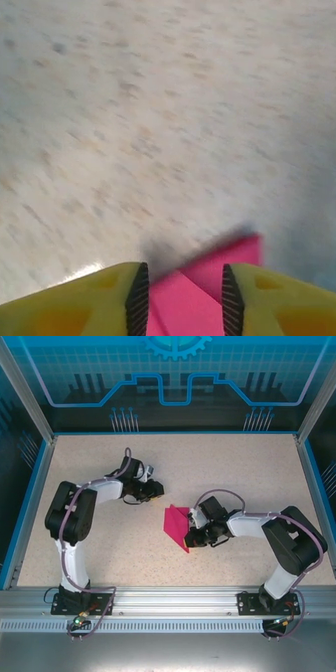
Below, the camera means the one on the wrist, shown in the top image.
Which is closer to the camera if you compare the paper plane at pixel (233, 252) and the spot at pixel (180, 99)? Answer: spot at pixel (180, 99)
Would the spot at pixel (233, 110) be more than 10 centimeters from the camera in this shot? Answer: Yes
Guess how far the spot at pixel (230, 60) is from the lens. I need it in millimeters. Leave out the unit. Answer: 178
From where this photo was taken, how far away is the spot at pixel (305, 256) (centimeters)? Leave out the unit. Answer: 25.8
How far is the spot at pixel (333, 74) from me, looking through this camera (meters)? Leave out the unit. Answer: 0.253
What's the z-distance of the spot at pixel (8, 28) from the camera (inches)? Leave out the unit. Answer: 4.3
